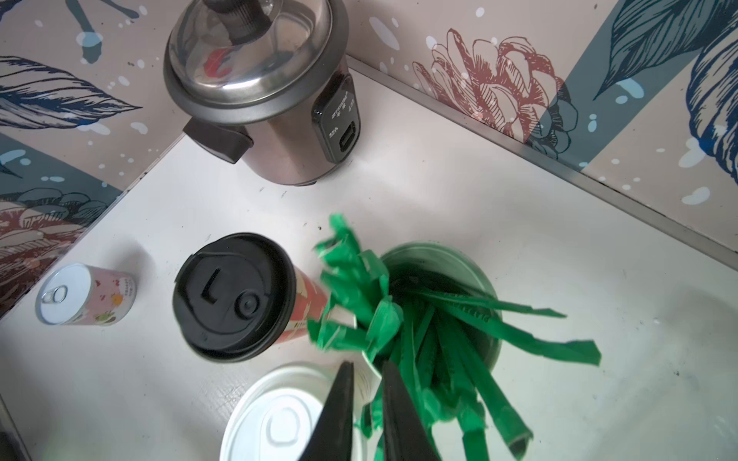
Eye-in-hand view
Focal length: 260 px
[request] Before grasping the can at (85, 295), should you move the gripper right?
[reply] No
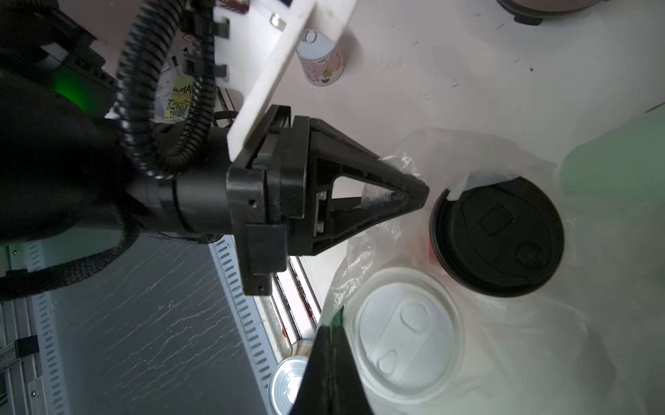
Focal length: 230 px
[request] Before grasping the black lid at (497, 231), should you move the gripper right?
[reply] Yes
